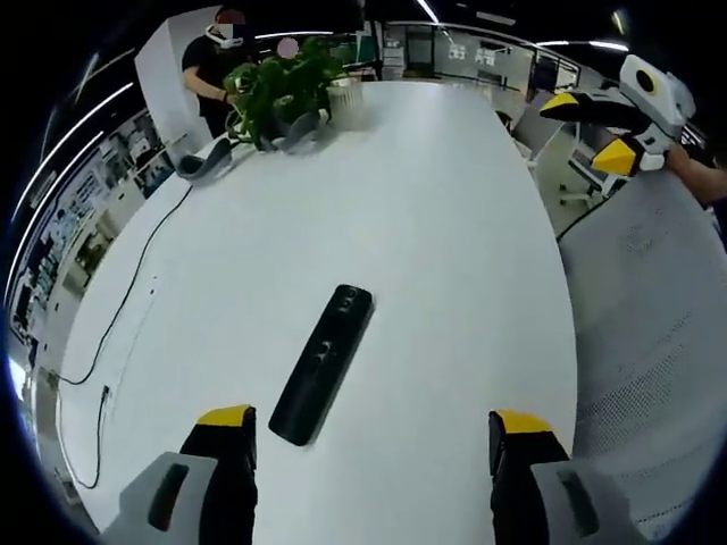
[request] Would the black remote control make it through a 1.7 cm-wide passage?
[reply] No
[request] What is the Euclidean distance between the potted plant at (284, 97) and the black remote control at (322, 363) in cm?
[reply] Around 57.2 cm
